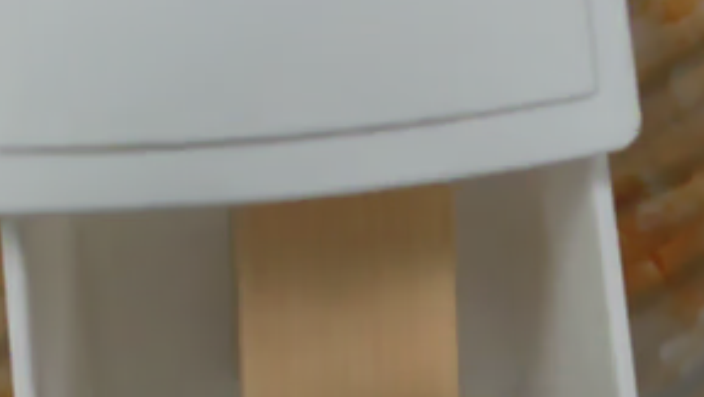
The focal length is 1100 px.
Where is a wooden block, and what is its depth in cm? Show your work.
Position in the image: (349, 349)
Opposite edges: (240, 308), (454, 295)
Size in the image = sqrt((454 - 240)**2 + (308 - 295)**2) = 214 px
Physical size ~ 5.9 cm
Distance = focal length * physical size / size in the image = 1100 * 5.9 / 214 = 30.3 cm
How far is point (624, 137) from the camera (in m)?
0.277
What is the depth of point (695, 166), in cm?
48.6
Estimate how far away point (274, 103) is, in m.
0.264
